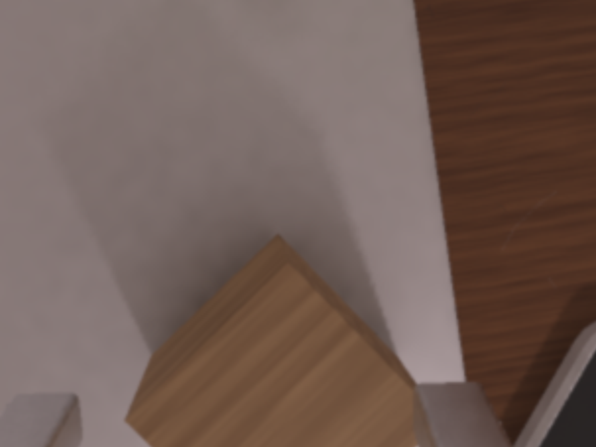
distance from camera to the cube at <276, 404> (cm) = 14.6
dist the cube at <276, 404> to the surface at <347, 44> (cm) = 8.5
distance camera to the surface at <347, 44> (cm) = 18.1
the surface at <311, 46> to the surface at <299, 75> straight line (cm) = 0.8
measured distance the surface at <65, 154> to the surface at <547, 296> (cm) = 12.1
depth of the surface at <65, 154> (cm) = 17.9
